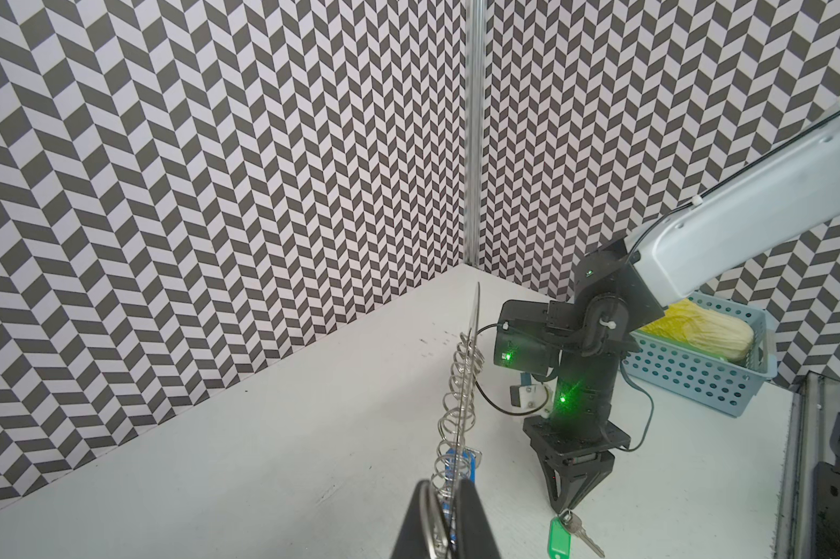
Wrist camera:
By how much should the gripper move forward to bring its tips level with the keys at x=558, y=543 (millimetres)? 168
Is the keys at x=558, y=543 on the left or right of the gripper as seen in the photo? right
